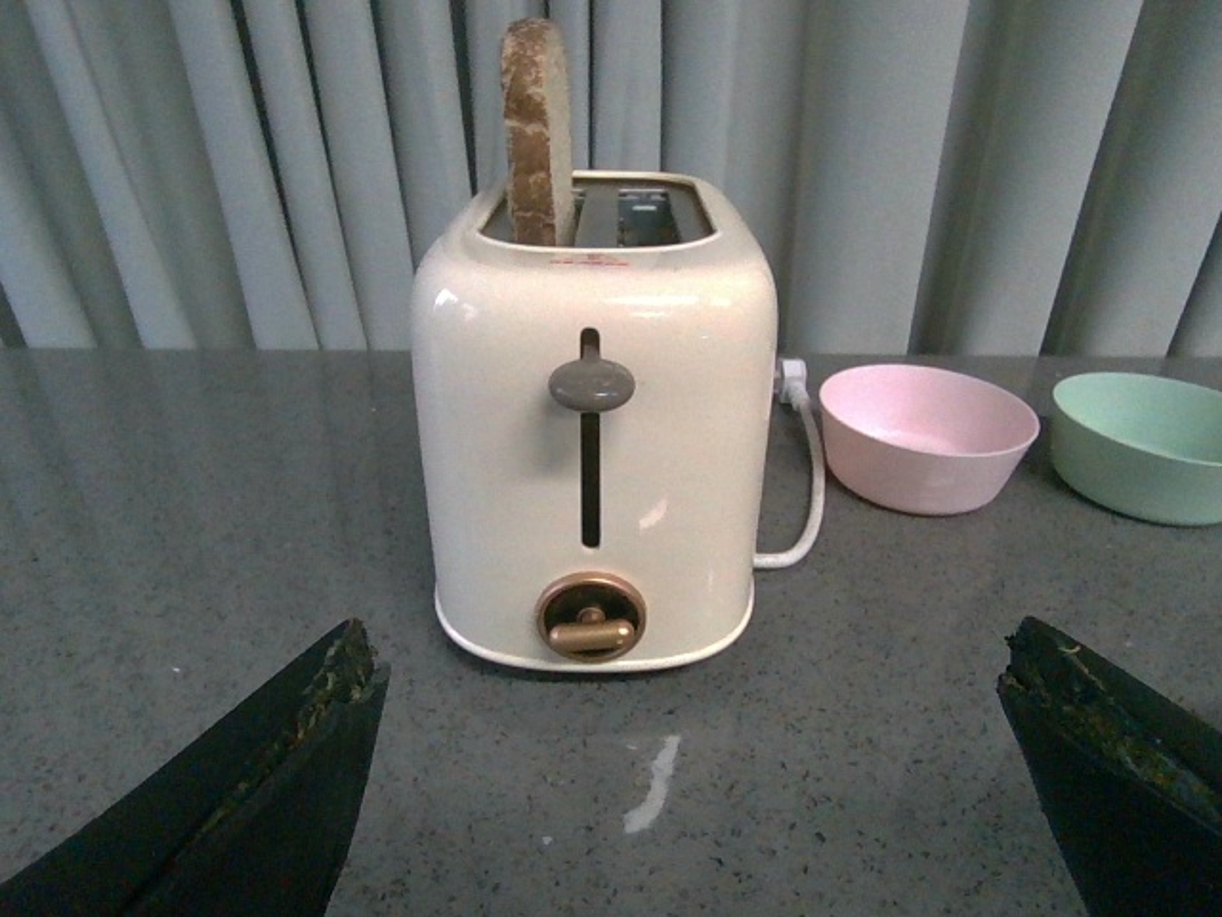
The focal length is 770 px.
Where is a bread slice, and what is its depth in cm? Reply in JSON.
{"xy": [531, 62], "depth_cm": 27.3}
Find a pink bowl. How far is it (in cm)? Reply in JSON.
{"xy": [948, 419], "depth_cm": 47.0}
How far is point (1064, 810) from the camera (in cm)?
8.7
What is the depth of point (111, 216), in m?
0.56
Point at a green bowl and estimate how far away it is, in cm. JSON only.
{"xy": [1156, 463], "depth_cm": 38.5}
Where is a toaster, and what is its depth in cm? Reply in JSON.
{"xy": [592, 377], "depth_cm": 21.2}
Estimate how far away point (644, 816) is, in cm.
24.9
